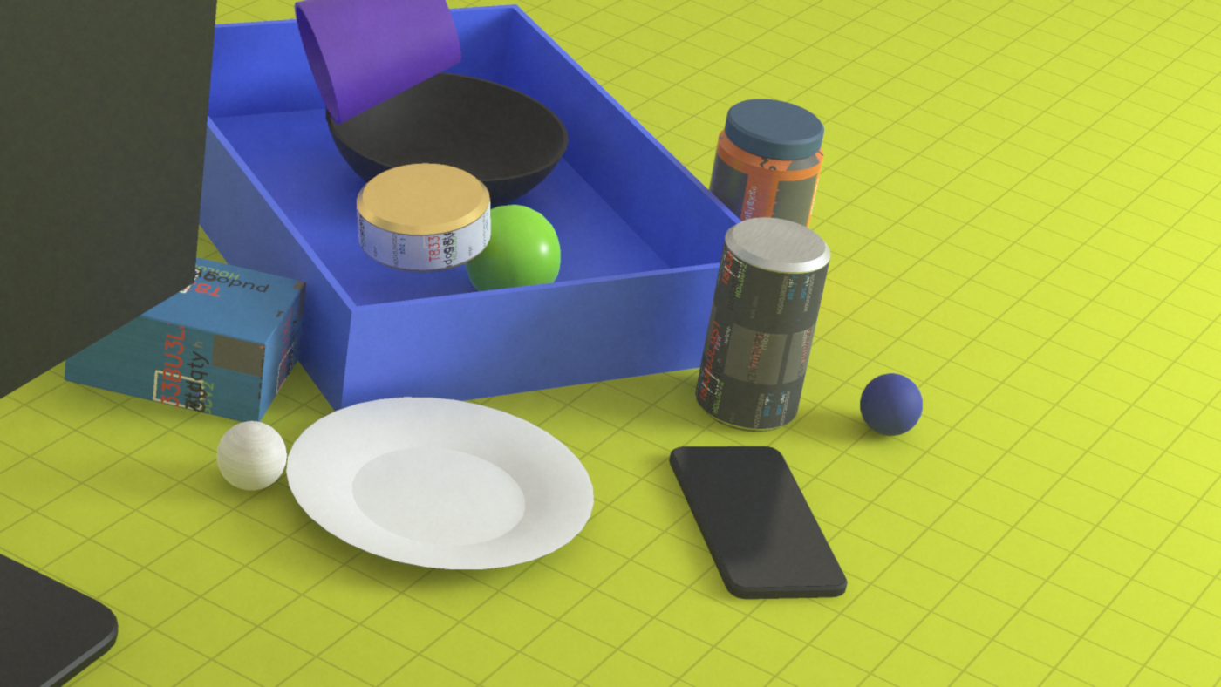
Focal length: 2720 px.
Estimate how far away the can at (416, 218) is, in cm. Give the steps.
Actual size ≈ 8.3 cm
Endpoints: (358, 218), (489, 218)
Size in pixels = 489 - 358 = 131 px
Distance from the camera = focal length * actual size / size in pixels = 2720 * 8.3 / 131 = 172.3 cm
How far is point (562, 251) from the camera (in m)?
1.875
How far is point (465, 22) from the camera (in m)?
2.031
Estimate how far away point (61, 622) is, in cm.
142.5
